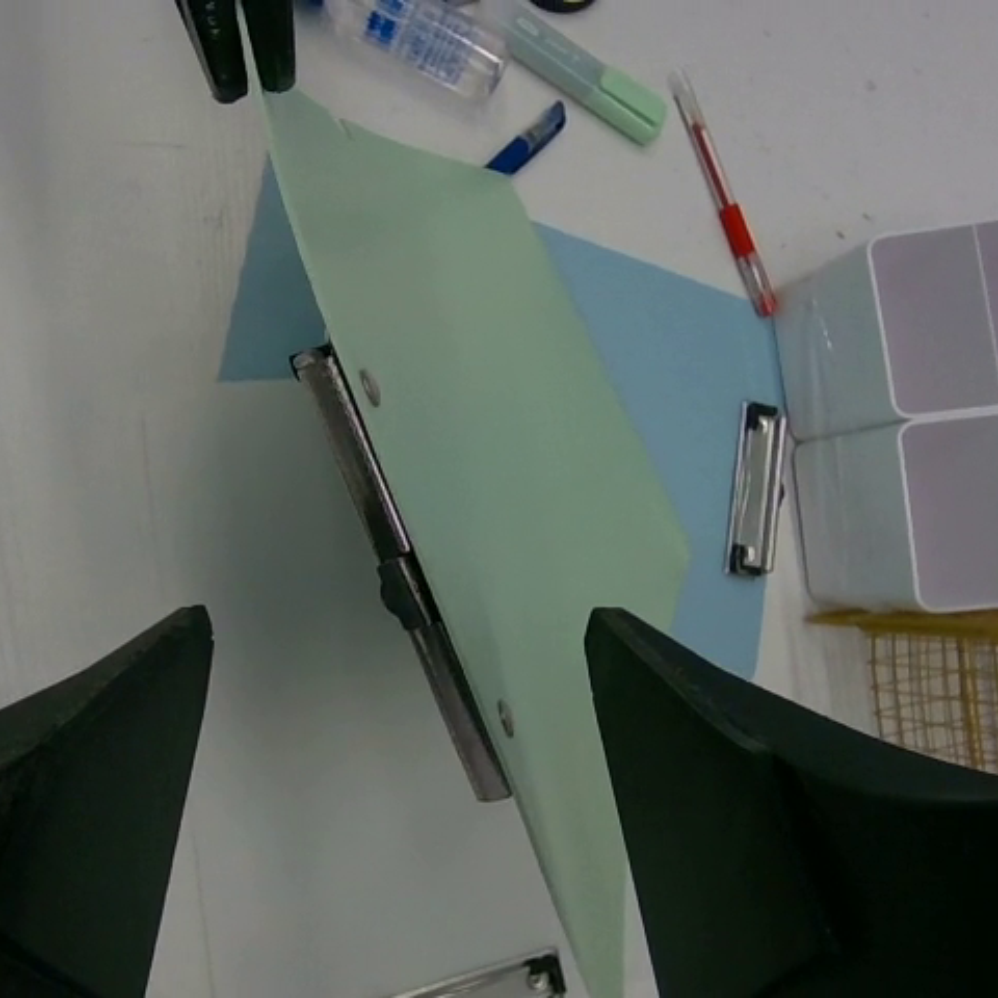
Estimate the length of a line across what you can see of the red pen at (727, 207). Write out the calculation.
Physical size ≈ 14.7 cm
Endpoints: (676, 74), (769, 314)
Size in the image = √((769 − 676)² + (314 − 74)²) = 257 px
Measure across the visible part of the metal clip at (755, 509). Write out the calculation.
Physical size ≈ 9.5 cm
Endpoints: (749, 575), (766, 406)
Size in the image = √((766 − 749)² + (575 − 406)²) = 170 px
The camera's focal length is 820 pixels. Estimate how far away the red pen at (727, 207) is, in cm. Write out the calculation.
Distance = focal length × physical size ÷ size in the image = 820 × 14.7 ÷ 257 = 46.9 cm
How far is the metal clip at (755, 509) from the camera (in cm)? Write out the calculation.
Distance = focal length × physical size ÷ size in the image = 820 × 9.5 ÷ 170 = 45.8 cm
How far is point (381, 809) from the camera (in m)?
0.37
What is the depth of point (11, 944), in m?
0.07
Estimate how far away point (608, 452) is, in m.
0.40
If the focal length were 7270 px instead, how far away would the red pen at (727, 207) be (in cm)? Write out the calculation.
Distance = focal length × physical size ÷ size in the image = 7270 × 14.7 ÷ 257 = 415.8 cm
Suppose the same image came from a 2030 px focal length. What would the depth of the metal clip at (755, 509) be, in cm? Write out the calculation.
Distance = focal length × physical size ÷ size in the image = 2030 × 9.5 ÷ 170 = 113.4 cm
